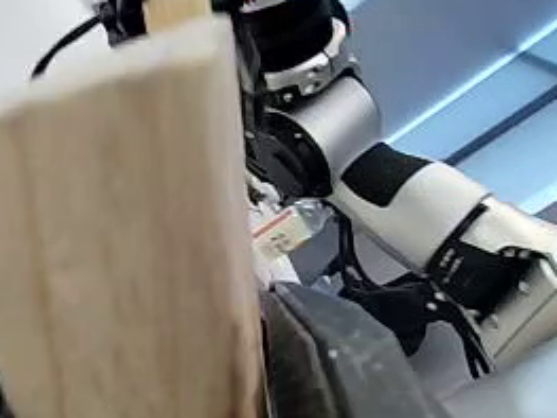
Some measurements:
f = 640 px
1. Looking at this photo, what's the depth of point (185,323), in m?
It's about 0.061 m away.
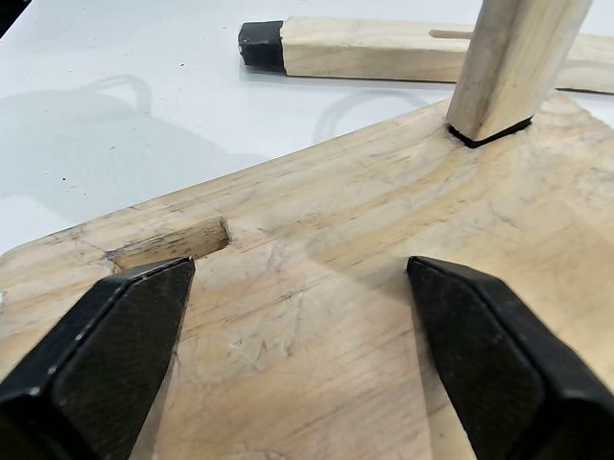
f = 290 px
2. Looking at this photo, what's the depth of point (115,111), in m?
It's about 0.176 m away.
